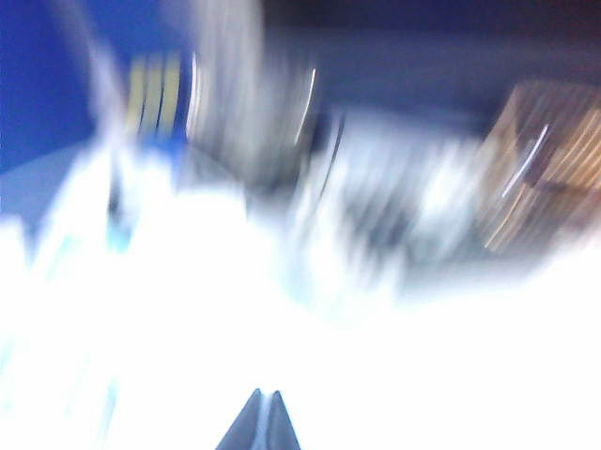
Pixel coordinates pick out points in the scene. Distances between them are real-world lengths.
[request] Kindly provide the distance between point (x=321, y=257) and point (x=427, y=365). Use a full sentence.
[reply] The distance separating point (x=321, y=257) and point (x=427, y=365) is roughly 0.126 meters.
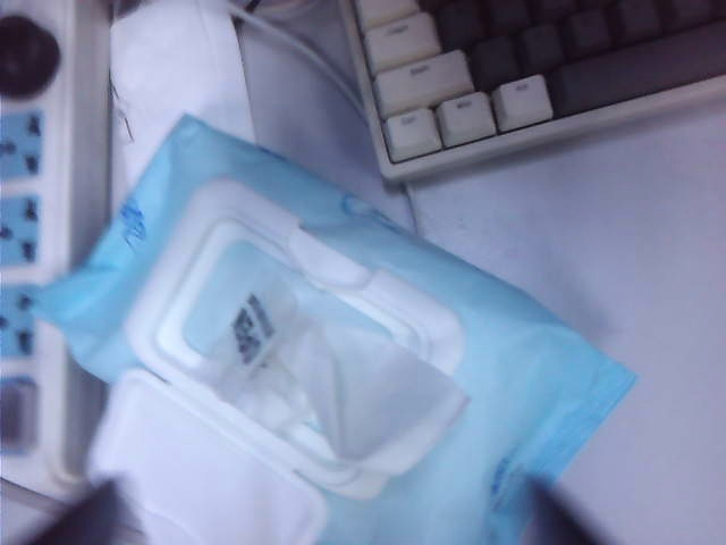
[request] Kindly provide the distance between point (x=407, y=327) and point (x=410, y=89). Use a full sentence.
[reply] The distance separating point (x=407, y=327) and point (x=410, y=89) is roughly 0.108 meters.
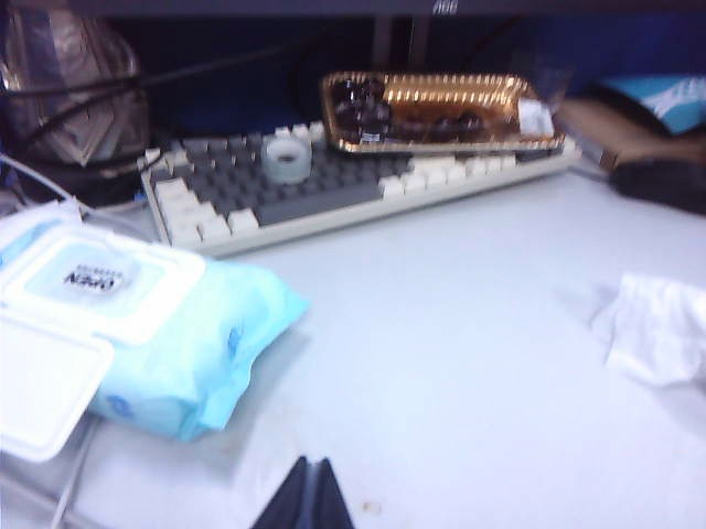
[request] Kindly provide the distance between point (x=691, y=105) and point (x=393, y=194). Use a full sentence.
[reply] The distance separating point (x=691, y=105) and point (x=393, y=194) is roughly 0.426 meters.
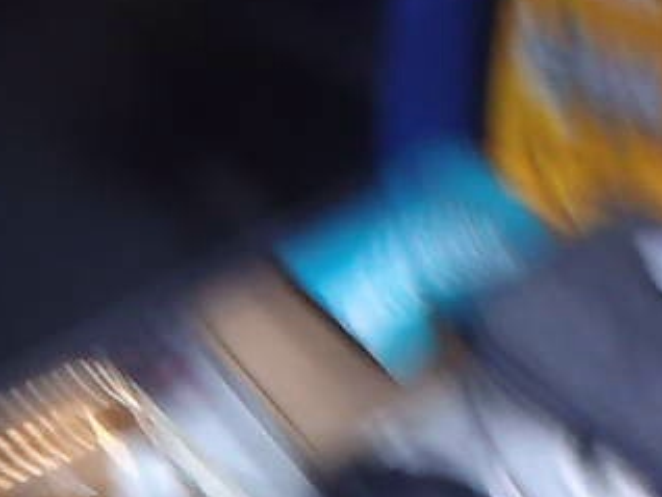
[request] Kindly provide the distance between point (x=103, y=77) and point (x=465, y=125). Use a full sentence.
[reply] The distance separating point (x=103, y=77) and point (x=465, y=125) is roughly 0.540 meters.
